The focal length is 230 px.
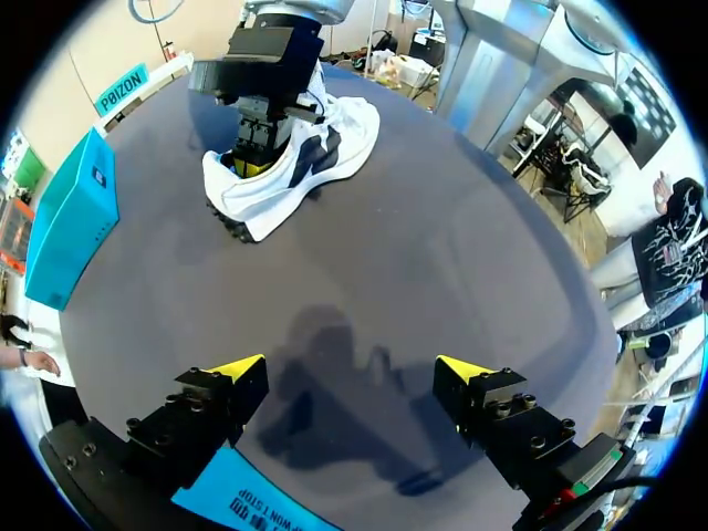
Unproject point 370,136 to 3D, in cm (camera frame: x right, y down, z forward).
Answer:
(2.5, -19.0, 29.1)

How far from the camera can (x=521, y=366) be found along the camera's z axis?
0.818 feet

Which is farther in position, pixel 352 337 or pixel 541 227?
pixel 541 227

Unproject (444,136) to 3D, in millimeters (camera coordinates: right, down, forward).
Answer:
(180, -263, 378)

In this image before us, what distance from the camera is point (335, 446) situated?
20.9cm

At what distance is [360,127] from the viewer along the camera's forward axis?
10.64 inches

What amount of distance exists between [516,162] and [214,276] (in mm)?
2222

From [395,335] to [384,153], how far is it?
0.918 ft

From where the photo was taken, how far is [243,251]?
0.275 m

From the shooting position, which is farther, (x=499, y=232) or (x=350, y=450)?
(x=499, y=232)

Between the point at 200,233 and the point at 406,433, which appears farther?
the point at 200,233

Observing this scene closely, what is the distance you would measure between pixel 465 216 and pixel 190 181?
0.449 meters

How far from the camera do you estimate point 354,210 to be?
0.304 metres

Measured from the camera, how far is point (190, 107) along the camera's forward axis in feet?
1.269

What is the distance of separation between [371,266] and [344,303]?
2.20 inches

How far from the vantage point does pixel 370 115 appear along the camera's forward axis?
0.897ft

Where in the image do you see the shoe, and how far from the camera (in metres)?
[322, 155], 0.259 metres

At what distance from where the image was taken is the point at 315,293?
26.5 cm
